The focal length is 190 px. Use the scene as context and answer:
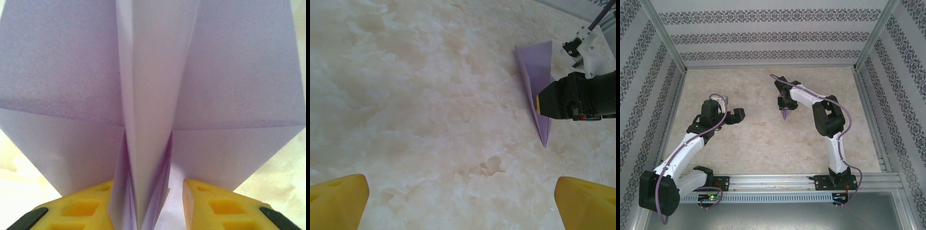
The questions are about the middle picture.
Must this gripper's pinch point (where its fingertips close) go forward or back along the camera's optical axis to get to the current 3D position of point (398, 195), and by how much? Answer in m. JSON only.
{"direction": "forward", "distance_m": 0.121}

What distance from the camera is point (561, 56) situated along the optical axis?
48.2 cm

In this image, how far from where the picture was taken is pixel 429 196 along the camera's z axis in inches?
8.98

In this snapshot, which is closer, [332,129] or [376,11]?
[332,129]

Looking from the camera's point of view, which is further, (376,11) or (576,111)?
(376,11)

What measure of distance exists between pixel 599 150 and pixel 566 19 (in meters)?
0.411

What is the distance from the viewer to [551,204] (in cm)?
30.4

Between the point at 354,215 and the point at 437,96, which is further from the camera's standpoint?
the point at 437,96

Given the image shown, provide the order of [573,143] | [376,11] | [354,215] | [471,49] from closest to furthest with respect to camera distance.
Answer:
[354,215]
[376,11]
[471,49]
[573,143]

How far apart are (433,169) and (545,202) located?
7.70 inches

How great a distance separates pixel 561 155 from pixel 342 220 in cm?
37.1

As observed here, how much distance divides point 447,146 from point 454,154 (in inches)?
0.67

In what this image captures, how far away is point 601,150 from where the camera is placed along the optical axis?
16.40 inches

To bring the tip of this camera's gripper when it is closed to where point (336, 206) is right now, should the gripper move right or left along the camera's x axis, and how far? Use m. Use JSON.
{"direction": "left", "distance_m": 0.049}

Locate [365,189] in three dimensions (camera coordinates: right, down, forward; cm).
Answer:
(-4.7, 3.6, 9.4)

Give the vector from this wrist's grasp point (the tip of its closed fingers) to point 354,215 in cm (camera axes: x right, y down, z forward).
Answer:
(-4.9, 1.0, -0.9)

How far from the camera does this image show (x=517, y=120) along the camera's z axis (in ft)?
1.107

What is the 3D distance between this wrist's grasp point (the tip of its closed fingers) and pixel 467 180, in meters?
0.172

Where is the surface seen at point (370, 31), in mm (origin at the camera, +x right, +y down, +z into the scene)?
(-130, -125, 272)

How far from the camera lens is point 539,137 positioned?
34.6 cm

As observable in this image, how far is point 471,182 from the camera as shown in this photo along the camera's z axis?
0.258 meters

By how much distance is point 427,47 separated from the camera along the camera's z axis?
12.02 inches

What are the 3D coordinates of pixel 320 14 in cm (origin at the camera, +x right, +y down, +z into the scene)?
(-18.5, -13.5, 24.8)

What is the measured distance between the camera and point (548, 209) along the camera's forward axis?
11.79 inches

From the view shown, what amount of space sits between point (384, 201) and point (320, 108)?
12.7cm

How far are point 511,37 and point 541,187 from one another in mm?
309

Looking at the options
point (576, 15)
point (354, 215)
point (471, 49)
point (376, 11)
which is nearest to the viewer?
point (354, 215)
